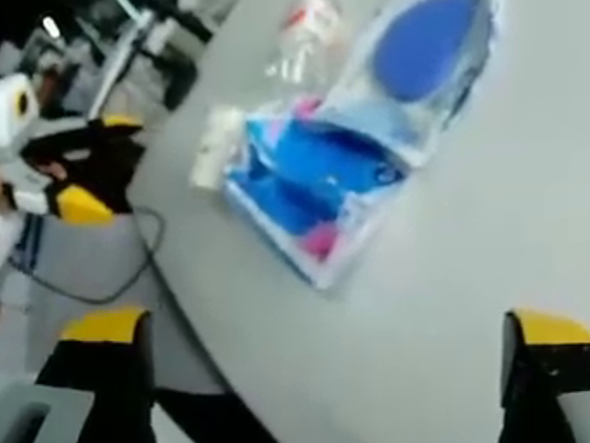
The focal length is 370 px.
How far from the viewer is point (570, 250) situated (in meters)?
0.149

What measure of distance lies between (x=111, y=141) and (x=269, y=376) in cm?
28.7

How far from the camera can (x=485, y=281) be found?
0.180 m

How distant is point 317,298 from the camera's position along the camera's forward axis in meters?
0.260

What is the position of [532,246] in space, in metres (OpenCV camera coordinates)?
(0.124, 0.019, 0.165)

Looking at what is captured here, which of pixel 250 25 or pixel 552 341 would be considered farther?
pixel 250 25

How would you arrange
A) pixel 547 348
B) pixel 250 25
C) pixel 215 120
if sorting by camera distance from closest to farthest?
pixel 547 348, pixel 215 120, pixel 250 25

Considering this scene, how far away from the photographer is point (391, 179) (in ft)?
0.773

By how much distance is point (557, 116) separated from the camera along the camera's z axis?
0.169 meters

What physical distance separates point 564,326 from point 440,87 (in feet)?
0.652

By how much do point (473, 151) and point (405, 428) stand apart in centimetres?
17.3

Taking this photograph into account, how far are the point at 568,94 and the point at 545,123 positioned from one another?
2.5cm

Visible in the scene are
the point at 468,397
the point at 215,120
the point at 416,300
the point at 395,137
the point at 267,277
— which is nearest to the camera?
the point at 468,397

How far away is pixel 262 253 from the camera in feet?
1.055

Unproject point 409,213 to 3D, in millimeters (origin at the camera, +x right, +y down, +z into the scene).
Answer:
(73, -4, 230)

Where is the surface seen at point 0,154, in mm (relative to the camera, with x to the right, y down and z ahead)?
(-269, -44, 252)

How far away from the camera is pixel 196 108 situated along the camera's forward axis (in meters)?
0.574

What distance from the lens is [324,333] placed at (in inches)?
9.66

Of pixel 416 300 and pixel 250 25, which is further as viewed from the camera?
pixel 250 25

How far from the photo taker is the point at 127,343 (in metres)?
0.090

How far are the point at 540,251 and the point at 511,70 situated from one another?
4.94 inches

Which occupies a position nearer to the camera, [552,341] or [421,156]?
[552,341]

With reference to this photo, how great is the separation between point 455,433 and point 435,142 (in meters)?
0.178
